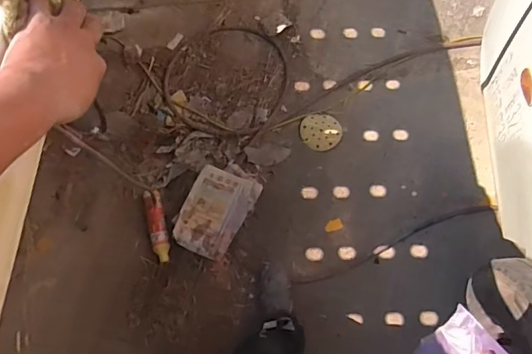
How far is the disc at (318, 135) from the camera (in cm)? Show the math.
Edges: (299, 132), (343, 132)
Physical size ≈ 15.2 cm
Size in the image = 343 - 299 = 44 px
Focal length ≈ 450 px
Distance = focal length * physical size / size in the image = 450 * 15.2 / 44 = 155.5 cm
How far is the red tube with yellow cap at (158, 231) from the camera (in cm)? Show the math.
Edges: (150, 191), (164, 263)
Physical size ≈ 23.5 cm
Size in the image = sqrt((164 - 150)^2 + (263 - 191)^2) = 73 px
Distance = focal length * physical size / size in the image = 450 * 23.5 / 73 = 144.9 cm
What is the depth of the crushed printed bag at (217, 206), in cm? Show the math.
Edges: (234, 174), (194, 253)
Physical size ≈ 27.7 cm
Size in the image = sqrt((234 - 194)^2 + (253 - 174)^2) = 89 px
Distance = focal length * physical size / size in the image = 450 * 27.7 / 89 = 140.1 cm
